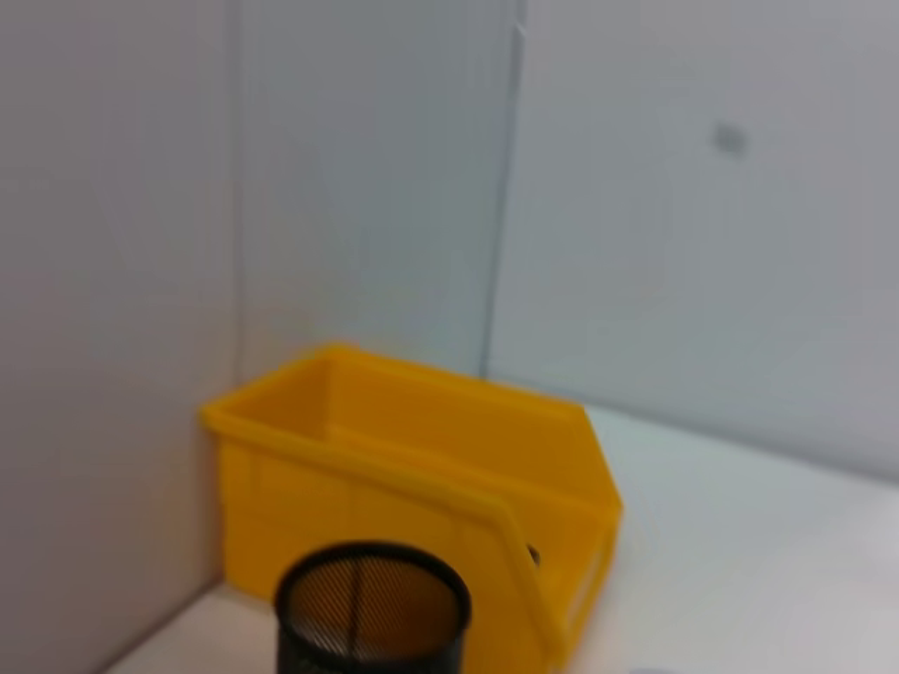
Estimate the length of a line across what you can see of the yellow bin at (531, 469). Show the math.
Real size: about 23.9 cm
Edges: (221, 462), (609, 561)
Apparent size = sqrt((609 - 221)^2 + (561 - 462)^2) = 400 px
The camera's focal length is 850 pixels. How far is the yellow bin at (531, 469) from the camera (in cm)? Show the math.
Depth = focal length * real size / apparent size = 850 * 23.9 / 400 = 50.8 cm
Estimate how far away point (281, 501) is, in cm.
47.9
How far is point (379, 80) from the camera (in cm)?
58.3
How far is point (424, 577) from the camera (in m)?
0.393
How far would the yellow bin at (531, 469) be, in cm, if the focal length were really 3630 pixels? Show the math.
Depth = focal length * real size / apparent size = 3630 * 23.9 / 400 = 216.9 cm
